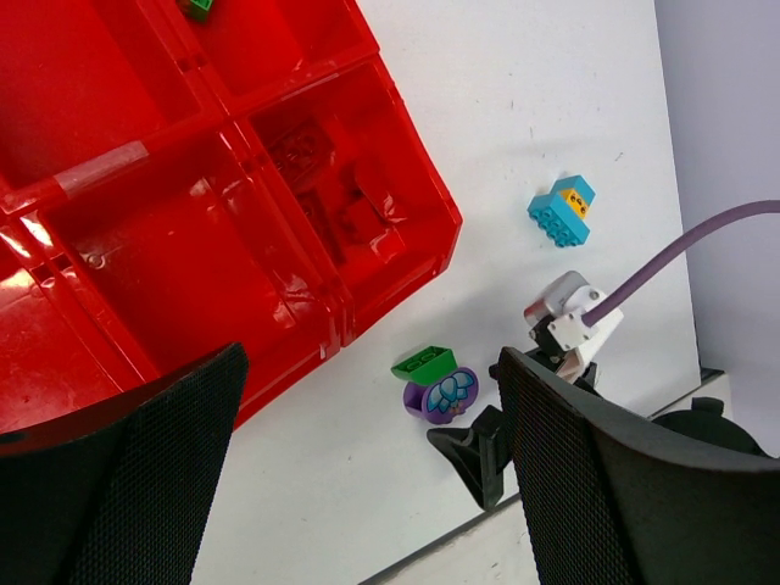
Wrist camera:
**Question:** If the fingers spread to 6.2 centimeters, is the green lego at 429,365 narrow enough for them?
**Answer:** Yes

**Question:** With respect to the red tray at 217,182, is the green lego at 429,365 on the right or the left as seen in the photo?
**Answer:** right

**Question:** Which direction on screen, down or up, brings the red tray at 217,182 to the green lego at 429,365?
**Answer:** down

**Question:** Going by the image alone, is the red tray at 217,182 on the right or the left of the purple lego at 436,402?
**Answer:** left

**Question:** Relative to the red tray at 217,182, is the purple lego at 436,402 up or down in the image?
**Answer:** down

